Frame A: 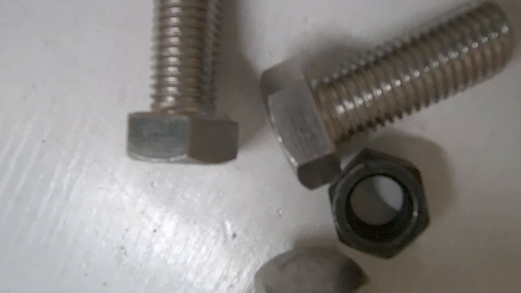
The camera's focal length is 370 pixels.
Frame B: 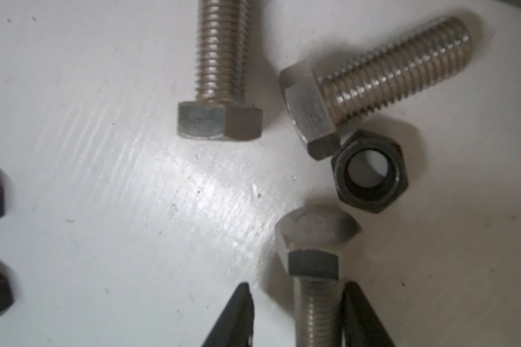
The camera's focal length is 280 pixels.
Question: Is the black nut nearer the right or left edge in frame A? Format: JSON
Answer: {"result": "right"}

